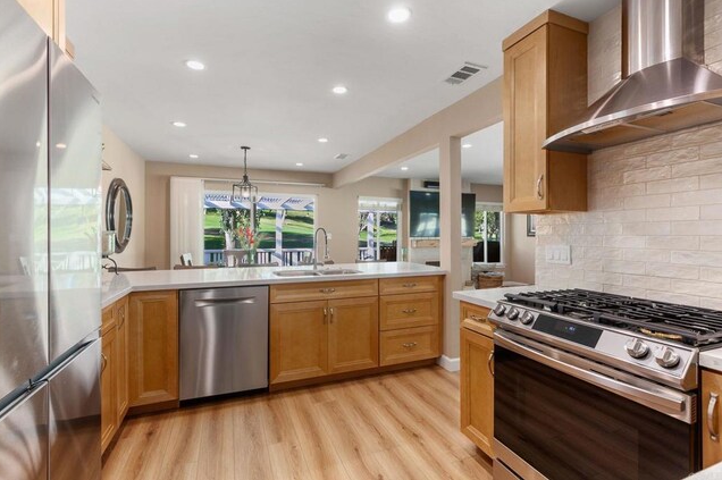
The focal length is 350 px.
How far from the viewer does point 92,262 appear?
123 cm

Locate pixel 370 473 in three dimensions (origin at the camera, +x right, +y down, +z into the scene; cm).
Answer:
(5, 122, 184)

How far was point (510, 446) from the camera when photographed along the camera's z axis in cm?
162

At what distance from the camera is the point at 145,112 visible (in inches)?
142

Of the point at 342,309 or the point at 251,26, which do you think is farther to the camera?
the point at 342,309

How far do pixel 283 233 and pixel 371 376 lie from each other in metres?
4.66

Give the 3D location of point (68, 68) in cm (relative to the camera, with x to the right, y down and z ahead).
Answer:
(-90, -52, 107)

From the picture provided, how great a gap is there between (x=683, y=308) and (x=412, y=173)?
5.96 metres

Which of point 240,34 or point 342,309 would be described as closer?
point 240,34

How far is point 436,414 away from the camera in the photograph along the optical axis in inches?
96.2

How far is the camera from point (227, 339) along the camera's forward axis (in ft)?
8.59

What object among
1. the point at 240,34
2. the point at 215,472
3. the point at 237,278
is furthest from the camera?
the point at 237,278

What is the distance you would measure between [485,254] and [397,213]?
98.3 inches

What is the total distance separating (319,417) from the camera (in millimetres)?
2425

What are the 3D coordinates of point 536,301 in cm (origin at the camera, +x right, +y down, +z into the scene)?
(79, 28, 158)

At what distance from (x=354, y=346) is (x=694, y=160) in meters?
2.47

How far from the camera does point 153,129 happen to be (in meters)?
4.18

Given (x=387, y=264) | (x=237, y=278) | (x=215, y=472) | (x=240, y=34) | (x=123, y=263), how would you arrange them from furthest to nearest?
(x=123, y=263) → (x=387, y=264) → (x=237, y=278) → (x=240, y=34) → (x=215, y=472)

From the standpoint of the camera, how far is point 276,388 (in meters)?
2.81

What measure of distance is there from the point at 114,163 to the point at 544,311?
4.87 meters

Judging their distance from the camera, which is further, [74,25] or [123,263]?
[123,263]

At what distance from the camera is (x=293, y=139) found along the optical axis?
15.0 ft

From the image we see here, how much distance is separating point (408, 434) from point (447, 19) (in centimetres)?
250
